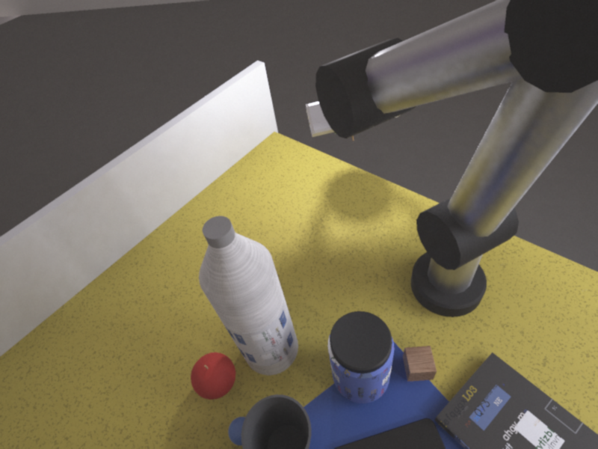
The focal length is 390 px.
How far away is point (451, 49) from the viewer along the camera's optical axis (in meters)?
0.34

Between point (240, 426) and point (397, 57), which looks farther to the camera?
point (240, 426)

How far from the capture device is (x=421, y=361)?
0.56 m

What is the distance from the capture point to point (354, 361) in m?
0.47

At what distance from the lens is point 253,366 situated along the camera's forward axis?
1.937 ft

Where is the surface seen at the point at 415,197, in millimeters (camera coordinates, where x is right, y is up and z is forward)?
(237, 56, 799)

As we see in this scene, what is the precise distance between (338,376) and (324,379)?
3.49 inches

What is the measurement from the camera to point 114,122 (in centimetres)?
228.8

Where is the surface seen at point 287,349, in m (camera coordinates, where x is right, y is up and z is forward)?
(-0.017, -0.181, 0.571)

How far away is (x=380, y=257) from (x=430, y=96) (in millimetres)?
380

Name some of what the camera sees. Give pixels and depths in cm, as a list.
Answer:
- cube (418,363): 55.4 cm
- jar (361,356): 47.3 cm
- bottle (247,297): 42.8 cm

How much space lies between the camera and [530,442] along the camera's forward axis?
49.5 centimetres

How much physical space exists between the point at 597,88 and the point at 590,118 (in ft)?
6.32

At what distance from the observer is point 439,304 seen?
610 mm

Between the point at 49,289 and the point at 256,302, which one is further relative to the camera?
the point at 49,289

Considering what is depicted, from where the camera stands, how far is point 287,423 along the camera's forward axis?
55.0 centimetres

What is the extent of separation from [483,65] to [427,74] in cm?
5.3

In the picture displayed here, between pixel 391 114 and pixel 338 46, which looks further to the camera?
pixel 338 46
